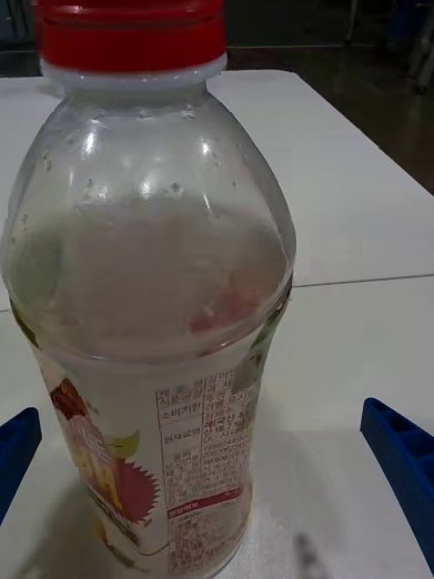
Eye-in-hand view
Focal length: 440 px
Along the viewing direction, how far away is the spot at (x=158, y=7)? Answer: About 6.5 centimeters.
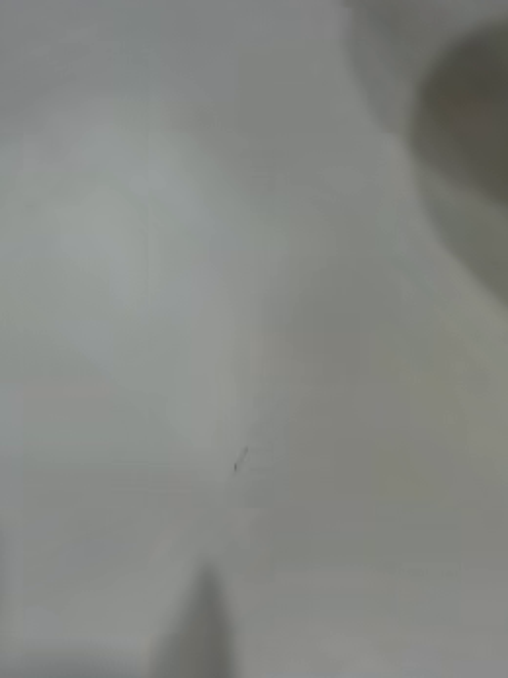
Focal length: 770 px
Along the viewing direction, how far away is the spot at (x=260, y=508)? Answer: About 33.0 centimeters.
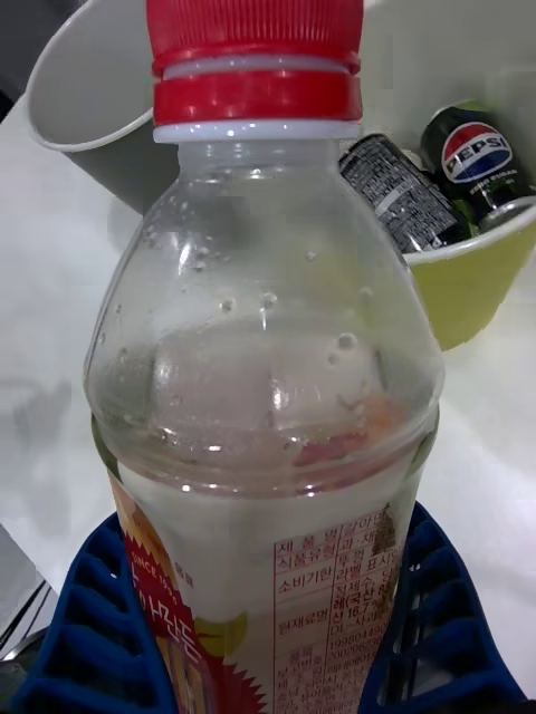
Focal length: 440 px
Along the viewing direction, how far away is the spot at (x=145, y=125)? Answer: About 35.8 centimeters.
